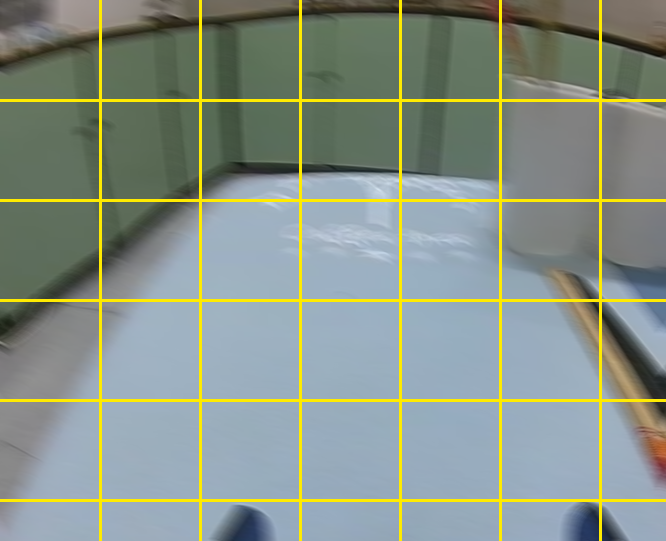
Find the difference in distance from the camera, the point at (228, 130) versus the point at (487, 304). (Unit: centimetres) About 190.6 centimetres.
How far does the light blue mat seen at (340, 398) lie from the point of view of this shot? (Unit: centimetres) About 20.2 centimetres.
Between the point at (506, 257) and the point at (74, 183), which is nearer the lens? The point at (506, 257).
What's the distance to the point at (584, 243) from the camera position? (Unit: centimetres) About 31.8 centimetres.
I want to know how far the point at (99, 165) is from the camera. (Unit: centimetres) About 141.8 centimetres.
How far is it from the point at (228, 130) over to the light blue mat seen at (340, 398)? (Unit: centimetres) About 216.1 centimetres.
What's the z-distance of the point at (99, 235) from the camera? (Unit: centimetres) About 146.7 centimetres.
